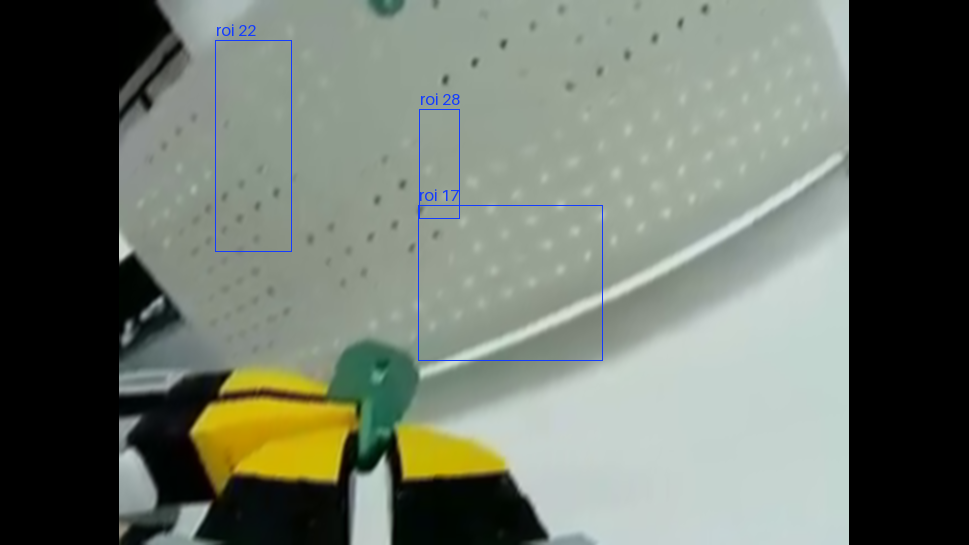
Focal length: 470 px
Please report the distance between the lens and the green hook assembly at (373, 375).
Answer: approx. 12.7 cm
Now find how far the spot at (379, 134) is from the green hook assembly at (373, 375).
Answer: approx. 26.5 cm
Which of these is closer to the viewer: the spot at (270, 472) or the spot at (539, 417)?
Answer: the spot at (270, 472)
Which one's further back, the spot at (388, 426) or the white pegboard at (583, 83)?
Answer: the white pegboard at (583, 83)
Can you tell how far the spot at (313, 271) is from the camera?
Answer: approx. 41.6 cm
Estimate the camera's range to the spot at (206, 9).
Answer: approx. 210.5 cm
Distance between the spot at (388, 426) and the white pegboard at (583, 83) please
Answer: approx. 28.6 cm
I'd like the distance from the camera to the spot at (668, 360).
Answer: approx. 31.4 cm
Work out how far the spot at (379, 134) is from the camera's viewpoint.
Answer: approx. 34.9 cm
